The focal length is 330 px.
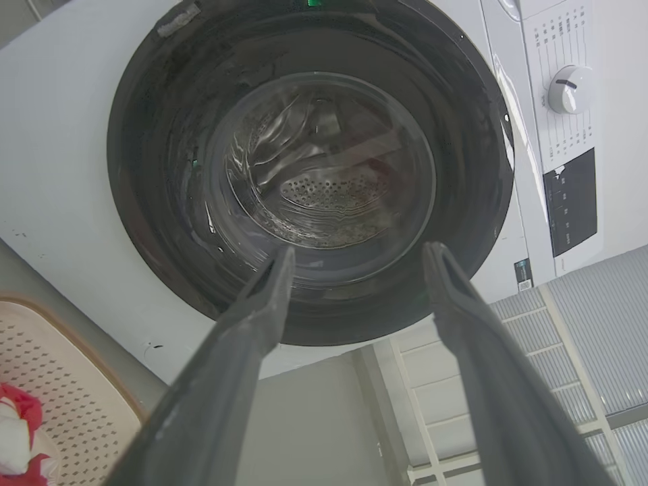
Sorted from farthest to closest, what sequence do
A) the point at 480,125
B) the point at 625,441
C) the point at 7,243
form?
the point at 625,441 > the point at 7,243 > the point at 480,125

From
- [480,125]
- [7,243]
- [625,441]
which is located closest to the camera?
[480,125]

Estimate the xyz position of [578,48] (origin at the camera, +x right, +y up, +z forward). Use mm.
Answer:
(305, 236, 355)

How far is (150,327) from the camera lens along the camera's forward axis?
60.7cm

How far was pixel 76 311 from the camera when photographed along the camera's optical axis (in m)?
0.603

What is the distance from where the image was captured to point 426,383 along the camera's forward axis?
6.067ft

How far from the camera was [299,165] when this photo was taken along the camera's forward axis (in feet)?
2.770

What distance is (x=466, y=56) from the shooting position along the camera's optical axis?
331 millimetres

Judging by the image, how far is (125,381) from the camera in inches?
25.70

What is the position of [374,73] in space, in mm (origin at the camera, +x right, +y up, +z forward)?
(55, 189, 362)

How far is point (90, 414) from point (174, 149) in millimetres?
380

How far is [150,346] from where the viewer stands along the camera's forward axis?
63.4 centimetres

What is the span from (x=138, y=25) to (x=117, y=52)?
4.1 centimetres

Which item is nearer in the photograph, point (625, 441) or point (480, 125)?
point (480, 125)

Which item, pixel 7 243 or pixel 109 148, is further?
pixel 7 243

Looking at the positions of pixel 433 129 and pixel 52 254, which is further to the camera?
pixel 52 254

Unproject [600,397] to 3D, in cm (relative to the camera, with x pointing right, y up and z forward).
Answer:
(137.1, -77.7, 149.9)

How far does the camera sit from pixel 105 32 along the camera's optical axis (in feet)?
1.205

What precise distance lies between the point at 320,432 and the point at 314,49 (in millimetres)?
1248

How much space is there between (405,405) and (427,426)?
0.158 m

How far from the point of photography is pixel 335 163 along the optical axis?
0.840 metres

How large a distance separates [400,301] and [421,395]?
159.7 cm

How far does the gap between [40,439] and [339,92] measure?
610 mm
